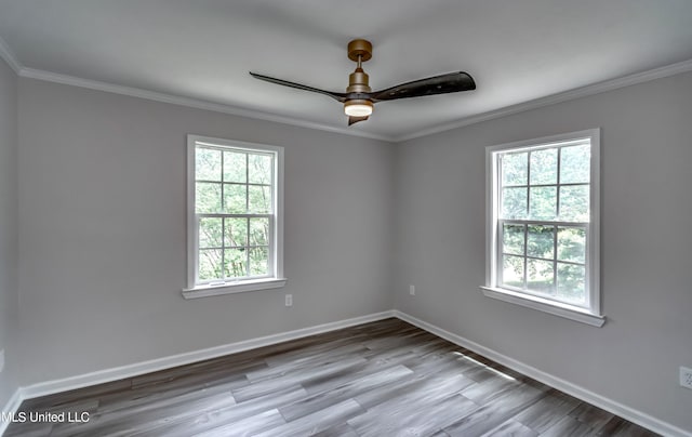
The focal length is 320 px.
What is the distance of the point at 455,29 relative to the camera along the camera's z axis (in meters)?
1.75

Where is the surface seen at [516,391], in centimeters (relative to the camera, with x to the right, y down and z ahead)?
(138, 140, 258)

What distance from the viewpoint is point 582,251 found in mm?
2564

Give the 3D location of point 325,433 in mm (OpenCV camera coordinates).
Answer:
(-130, 1390, 2064)

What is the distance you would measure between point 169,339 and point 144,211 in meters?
1.17

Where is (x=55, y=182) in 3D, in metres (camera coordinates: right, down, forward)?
(-2.21, -0.28, 2.43)

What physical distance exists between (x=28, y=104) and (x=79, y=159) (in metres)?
0.47

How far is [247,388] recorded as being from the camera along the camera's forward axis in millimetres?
2562

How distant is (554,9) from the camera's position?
1551 mm

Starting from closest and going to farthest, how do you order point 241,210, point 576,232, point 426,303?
point 576,232 → point 241,210 → point 426,303

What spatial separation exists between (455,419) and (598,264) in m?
1.57

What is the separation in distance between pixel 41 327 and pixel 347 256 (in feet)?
9.25

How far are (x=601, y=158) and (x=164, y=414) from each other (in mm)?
3678

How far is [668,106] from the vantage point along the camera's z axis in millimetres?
2113

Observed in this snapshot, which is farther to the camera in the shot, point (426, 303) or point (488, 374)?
point (426, 303)

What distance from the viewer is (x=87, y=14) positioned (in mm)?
1652

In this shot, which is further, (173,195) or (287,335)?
(287,335)

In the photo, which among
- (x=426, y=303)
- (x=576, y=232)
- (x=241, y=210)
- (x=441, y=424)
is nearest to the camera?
(x=441, y=424)

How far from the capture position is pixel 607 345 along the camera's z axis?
2385mm

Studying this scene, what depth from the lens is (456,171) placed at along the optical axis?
3533 millimetres

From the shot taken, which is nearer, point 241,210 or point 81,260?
point 81,260

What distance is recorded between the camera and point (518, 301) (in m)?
2.93

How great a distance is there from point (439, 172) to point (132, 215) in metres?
3.12
